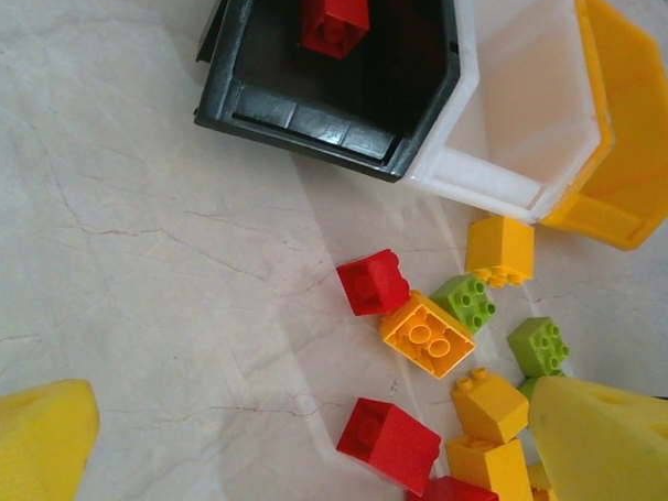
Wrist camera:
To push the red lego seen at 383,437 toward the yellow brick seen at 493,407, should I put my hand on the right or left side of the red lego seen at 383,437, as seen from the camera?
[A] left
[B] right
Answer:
[A]
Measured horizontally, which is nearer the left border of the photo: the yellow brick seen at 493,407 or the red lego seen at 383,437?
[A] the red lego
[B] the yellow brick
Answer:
[A]
